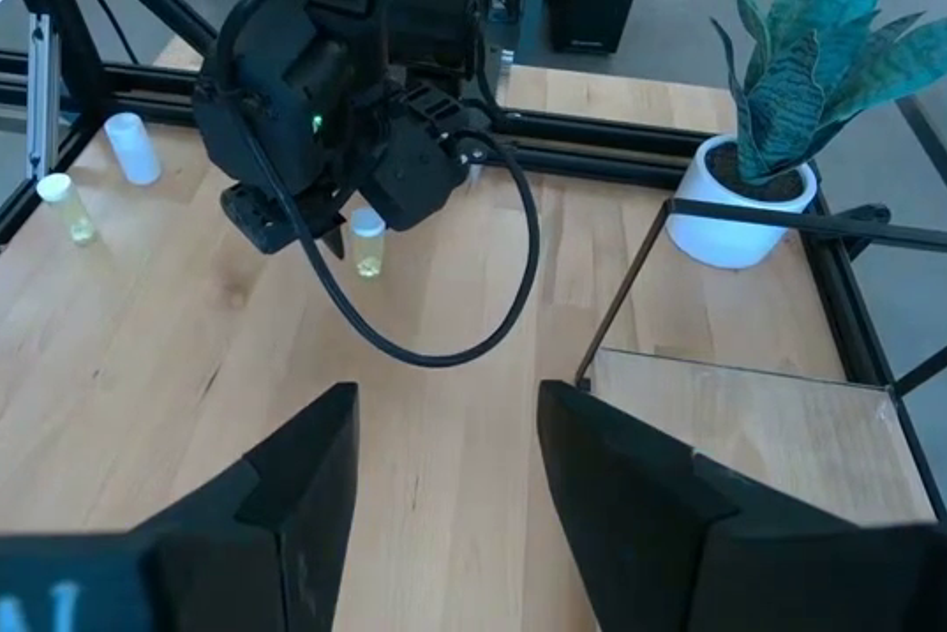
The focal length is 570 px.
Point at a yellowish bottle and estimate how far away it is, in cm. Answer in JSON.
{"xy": [57, 189], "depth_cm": 46.7}
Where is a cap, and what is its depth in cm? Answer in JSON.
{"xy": [365, 232], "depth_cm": 44.7}
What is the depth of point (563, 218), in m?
0.543
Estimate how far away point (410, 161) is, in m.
0.336
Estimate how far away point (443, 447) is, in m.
0.401
